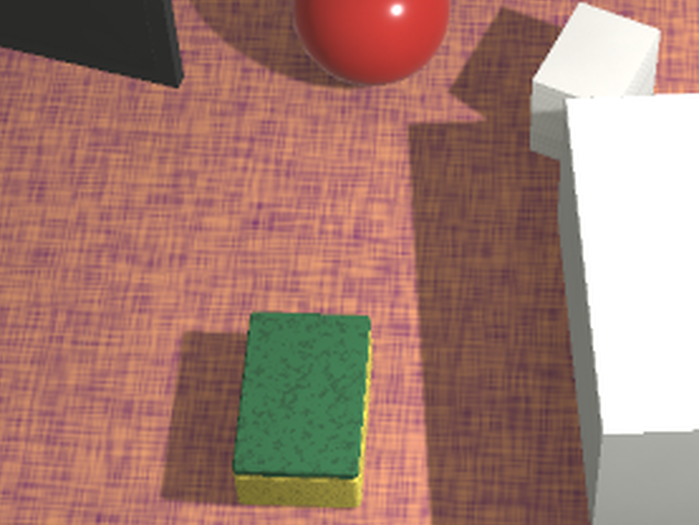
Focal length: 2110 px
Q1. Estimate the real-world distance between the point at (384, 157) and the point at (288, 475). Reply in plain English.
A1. Measured in 3D, the distance from the point at (384, 157) to the point at (288, 475) is 21.0 centimeters.

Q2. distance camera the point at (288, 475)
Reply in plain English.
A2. The distance from the camera to the point at (288, 475) is 93.6 centimeters.

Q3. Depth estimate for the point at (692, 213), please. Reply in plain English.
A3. The estimated depth of the point at (692, 213) from the camera is 93.6 centimeters.

